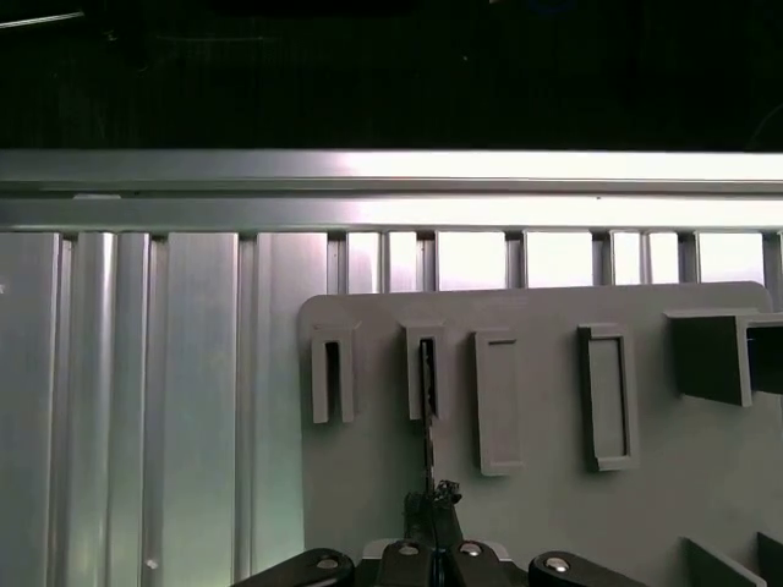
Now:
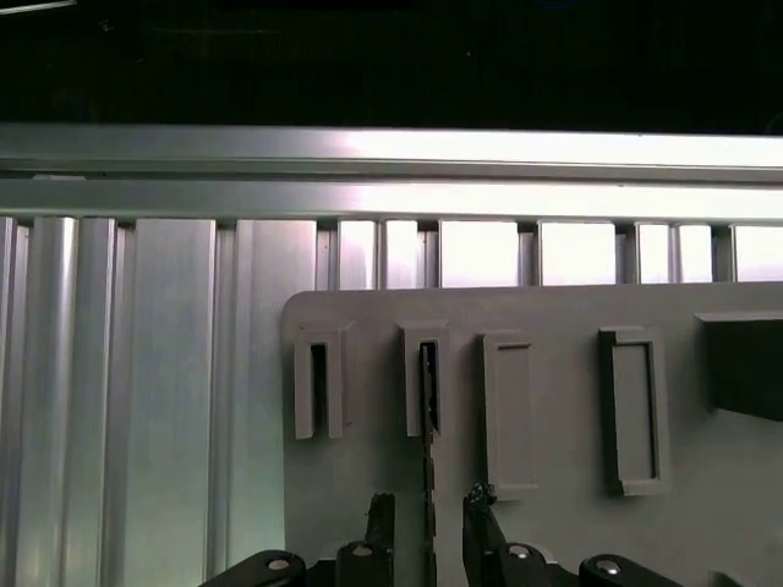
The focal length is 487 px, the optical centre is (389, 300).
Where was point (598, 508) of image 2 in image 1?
[578, 482]
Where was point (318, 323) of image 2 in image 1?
[331, 323]
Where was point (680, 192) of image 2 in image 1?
[650, 203]
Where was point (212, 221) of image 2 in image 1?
[234, 234]
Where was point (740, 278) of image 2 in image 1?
[703, 279]
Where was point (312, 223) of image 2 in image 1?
[323, 234]
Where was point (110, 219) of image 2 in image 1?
[145, 233]
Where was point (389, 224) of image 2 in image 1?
[392, 234]
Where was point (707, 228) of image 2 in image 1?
[674, 234]
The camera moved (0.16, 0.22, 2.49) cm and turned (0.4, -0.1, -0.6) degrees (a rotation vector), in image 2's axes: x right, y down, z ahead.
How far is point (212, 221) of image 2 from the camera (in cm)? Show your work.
In image 1: (234, 234)
Lens distortion: small
With the camera's turn undone = (234, 234) rotated by (-0.4, 0.1, 0.6) degrees = (236, 236)
Shift in x = 236 - 212 = 24 px
Pixels from centre = 236 - 389 = -153 px
Depth = (focal length × move right - pixels from centre × move ahead) / shift = (487 × 0.16 - (-153) × 2.49) / 24 = (77.92 - (-380.97)) / 24 = 458.89 / 24 = 19.1 cm
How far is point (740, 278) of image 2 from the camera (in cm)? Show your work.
In image 1: (703, 279)
Lens distortion: small
With the camera's turn undone = (703, 279) rotated by (-0.4, 0.1, 0.6) degrees = (704, 286)
Shift in x = 704 - 740 = -36 px
Pixels from centre = 704 - 389 = 315 px
Depth = (focal length × move right - pixels from centre × move ahead) / shift = (487 × 0.16 - 315 × 2.49) / (-36) = (77.92 - 784.35) / (-36) = -706.43 / (-36) = 19.6 cm
